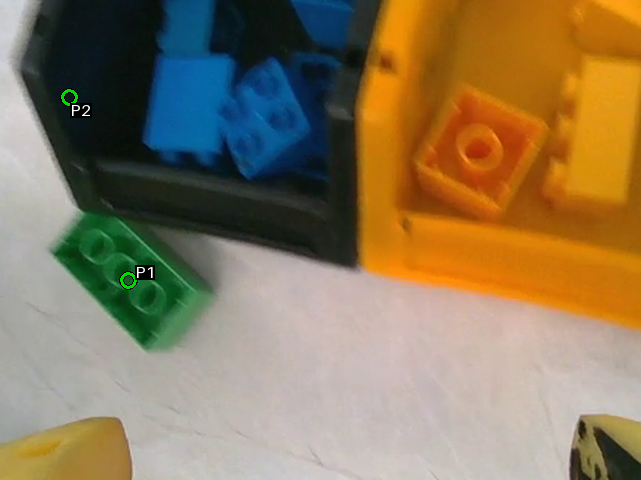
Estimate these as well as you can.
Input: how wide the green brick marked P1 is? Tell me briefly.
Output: It measures about 3.5 cm.
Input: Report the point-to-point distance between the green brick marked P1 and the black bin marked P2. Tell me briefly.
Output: I'd say 7.5 cm.
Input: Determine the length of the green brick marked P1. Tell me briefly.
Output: Around 6.7 cm long.
